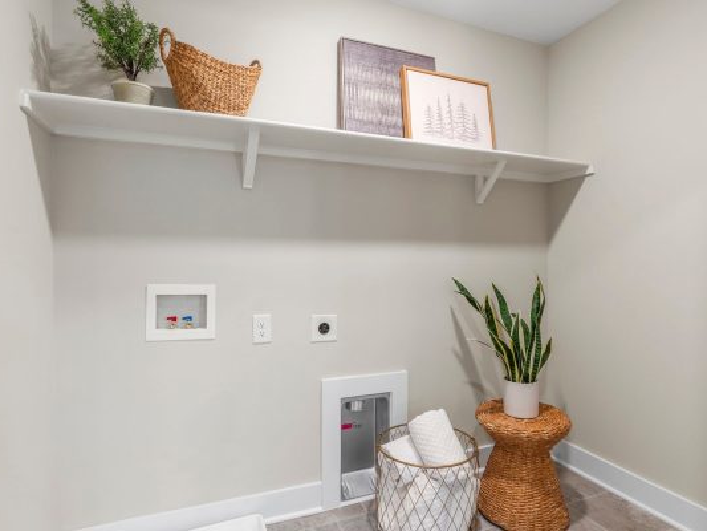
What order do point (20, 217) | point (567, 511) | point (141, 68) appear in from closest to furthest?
1. point (20, 217)
2. point (141, 68)
3. point (567, 511)

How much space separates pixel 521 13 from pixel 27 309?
2139 millimetres

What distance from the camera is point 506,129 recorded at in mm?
1976

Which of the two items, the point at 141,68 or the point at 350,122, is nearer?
the point at 141,68

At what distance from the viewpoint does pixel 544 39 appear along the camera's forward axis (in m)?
2.01

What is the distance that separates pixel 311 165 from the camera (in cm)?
163

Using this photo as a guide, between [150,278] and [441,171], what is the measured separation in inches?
48.6

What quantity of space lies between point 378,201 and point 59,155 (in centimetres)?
111

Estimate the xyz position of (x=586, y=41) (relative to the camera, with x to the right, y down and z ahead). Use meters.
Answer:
(1.06, -1.01, 1.87)

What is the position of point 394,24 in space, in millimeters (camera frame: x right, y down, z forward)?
(176, -1022, 1770)

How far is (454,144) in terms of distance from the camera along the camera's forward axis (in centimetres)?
171

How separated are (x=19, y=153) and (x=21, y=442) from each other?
2.51ft

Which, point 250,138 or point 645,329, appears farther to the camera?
point 645,329

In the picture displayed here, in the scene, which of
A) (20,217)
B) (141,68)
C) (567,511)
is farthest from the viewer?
(567,511)

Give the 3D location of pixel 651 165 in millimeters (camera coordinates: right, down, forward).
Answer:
(1165, -391, 1602)

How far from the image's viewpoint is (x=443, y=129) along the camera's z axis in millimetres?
1726

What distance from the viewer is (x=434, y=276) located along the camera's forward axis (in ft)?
6.01

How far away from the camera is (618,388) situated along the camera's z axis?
174cm

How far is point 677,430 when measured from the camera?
152cm

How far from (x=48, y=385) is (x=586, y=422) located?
6.92ft

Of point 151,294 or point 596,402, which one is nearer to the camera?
point 151,294

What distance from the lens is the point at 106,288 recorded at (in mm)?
1388

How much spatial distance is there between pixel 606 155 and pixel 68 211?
2069 millimetres
